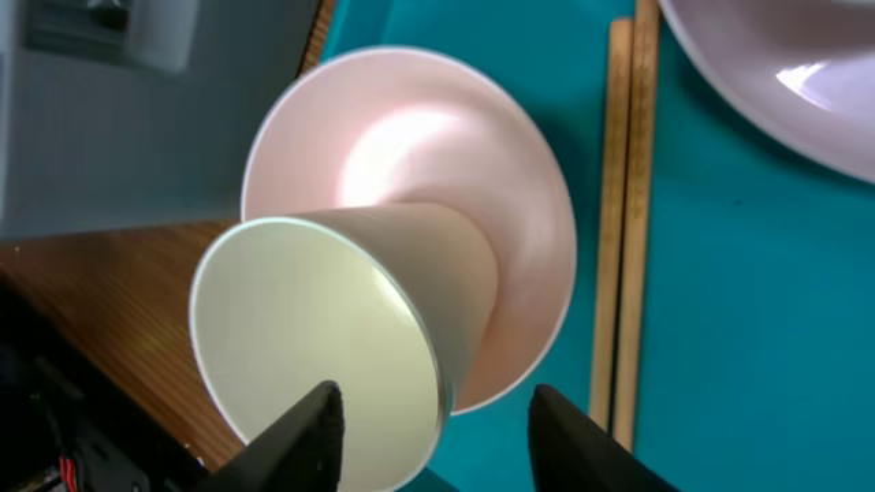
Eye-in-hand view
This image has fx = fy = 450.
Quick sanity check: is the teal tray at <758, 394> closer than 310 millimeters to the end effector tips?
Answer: yep
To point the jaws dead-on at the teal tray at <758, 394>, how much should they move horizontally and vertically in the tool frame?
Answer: right by 113 millimeters, down by 41 millimeters
